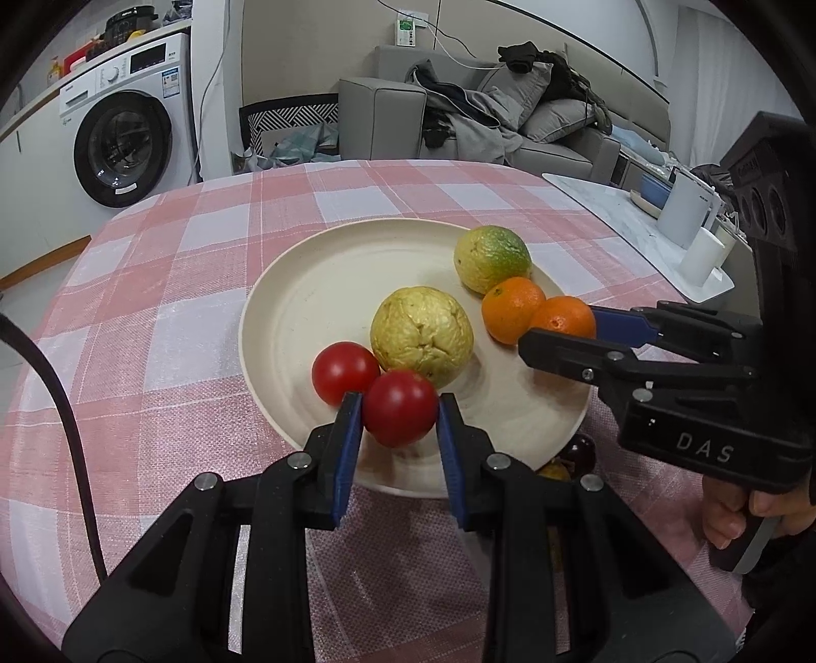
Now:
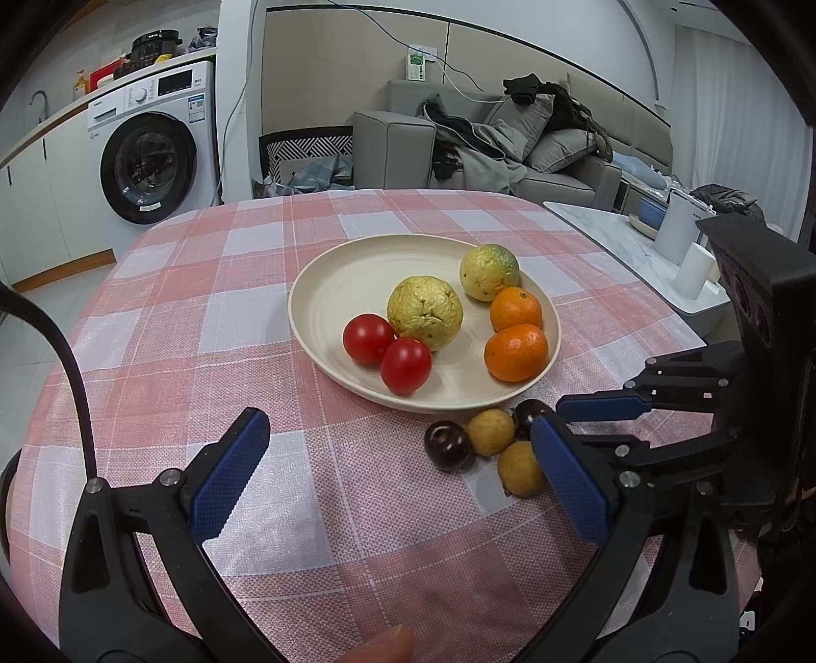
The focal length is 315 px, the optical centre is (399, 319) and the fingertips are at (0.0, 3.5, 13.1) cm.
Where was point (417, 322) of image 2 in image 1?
[412, 356]
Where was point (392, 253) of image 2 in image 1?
[378, 244]
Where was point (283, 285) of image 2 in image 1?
[243, 291]
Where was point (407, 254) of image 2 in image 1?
[396, 244]
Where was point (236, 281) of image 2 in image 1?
[189, 286]
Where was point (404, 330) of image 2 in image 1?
[394, 365]
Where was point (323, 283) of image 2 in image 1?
[289, 289]
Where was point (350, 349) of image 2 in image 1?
[321, 390]
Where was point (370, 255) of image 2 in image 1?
[350, 247]
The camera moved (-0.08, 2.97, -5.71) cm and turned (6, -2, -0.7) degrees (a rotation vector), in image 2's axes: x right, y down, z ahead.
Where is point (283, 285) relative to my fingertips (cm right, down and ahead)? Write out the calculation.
Match in image 1: (243, 291)
Lens distortion: small
Corrected for the turn = (243, 291) rotated by (-6, 2, 0.7) degrees = (257, 322)
Shift in y = 322 - 285 = 37 px
Pixels from centre = 322 - 319 = 3 px
Depth = (focal length * move down - pixels from centre * move ahead) / shift = (315 * 2.97 - 3 * (-5.71)) / 37 = (935.55 - (-17.13)) / 37 = 952.68 / 37 = 25.7 cm
Right of the camera: about -10.0 cm
Down from the camera: about -2.9 cm
From the fingertips = (right, down, depth) - fingertips = (-10.0, -2.9, 25.7) - (0.0, 3.5, 13.1) = (-10.0, -6.4, 12.6) cm
If I closed now, would that point be between the fingertips? no
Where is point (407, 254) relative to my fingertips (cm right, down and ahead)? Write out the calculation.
Match in image 1: (396, 244)
Lens distortion: small
Corrected for the turn = (396, 244) rotated by (-6, 2, 0.7) degrees = (408, 278)
Shift in y = 278 - 254 = 24 px
Pixels from centre = 278 - 319 = -41 px
Depth = (focal length * move down - pixels from centre * move ahead) / shift = (315 * 2.97 - (-41) * (-5.71)) / 24 = (935.55 - 234.11) / 24 = 701.44 / 24 = 29.2 cm
Right of the camera = (x - centre x) * depth / focal length = (407 - 399) * 29.2 / 315 = 0.7 cm
Down from the camera = (y - centre y) * depth / focal length = (254 - 319) * 29.2 / 315 = -6.0 cm
From the fingertips = (right, down, depth) - fingertips = (0.7, -6.0, 29.2) - (0.0, 3.5, 13.1) = (0.7, -9.5, 16.1) cm
If I closed now, would that point be between the fingertips? no
